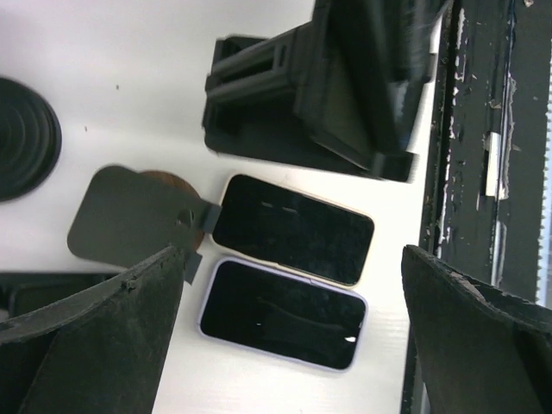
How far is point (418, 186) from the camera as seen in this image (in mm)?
375

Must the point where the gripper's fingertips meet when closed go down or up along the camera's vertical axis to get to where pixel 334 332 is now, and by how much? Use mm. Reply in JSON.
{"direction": "down", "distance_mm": 98}

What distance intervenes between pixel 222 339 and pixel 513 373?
29.2 centimetres

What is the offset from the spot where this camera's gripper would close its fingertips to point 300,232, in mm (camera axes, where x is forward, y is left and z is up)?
(199, -17, -5)

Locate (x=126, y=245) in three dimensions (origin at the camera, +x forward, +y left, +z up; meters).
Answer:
(0.271, 0.106, -0.027)

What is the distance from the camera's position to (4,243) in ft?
1.092

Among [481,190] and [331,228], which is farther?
[481,190]

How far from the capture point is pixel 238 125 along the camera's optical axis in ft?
0.608

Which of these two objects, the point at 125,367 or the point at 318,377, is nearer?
the point at 125,367

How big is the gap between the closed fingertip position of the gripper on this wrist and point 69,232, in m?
0.166

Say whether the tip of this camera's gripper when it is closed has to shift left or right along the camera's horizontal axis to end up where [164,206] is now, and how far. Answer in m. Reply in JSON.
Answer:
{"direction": "left", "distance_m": 0.090}

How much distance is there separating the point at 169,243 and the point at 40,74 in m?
0.204

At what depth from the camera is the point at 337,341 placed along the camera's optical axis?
1.125ft

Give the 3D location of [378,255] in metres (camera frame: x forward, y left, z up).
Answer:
(0.364, -0.102, -0.048)

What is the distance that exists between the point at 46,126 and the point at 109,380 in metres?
0.310

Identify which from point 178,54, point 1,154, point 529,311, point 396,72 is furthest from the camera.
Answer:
point 178,54

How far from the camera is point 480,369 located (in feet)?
0.272

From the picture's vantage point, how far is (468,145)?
1.260 ft

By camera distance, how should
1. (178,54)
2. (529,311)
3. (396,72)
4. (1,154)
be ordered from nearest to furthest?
1. (529,311)
2. (396,72)
3. (1,154)
4. (178,54)

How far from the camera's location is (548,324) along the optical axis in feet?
0.228

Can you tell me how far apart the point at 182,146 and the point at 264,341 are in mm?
195

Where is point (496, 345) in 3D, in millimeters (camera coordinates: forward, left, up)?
(76, -47, -29)

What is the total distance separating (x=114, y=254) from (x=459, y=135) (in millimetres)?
347

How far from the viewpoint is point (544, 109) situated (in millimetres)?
395

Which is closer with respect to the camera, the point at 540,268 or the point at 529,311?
the point at 529,311

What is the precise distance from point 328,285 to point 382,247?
0.068 metres

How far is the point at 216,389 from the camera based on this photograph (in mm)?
340
